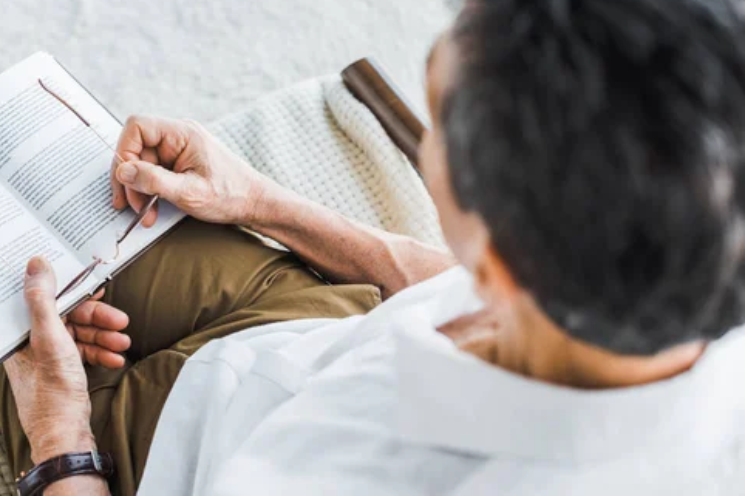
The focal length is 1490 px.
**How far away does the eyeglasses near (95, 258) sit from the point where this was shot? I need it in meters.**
The eyeglasses near (95, 258) sits about 1.162 meters away.

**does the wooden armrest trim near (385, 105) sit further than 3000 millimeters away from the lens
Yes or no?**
no

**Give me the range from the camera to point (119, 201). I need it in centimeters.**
It's about 118.0 centimeters away.

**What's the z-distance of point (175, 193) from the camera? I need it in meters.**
Maybe 1.165 meters.

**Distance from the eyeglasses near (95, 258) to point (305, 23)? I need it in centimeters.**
Close to 63.2 centimeters.

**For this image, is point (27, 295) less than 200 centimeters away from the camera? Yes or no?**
yes

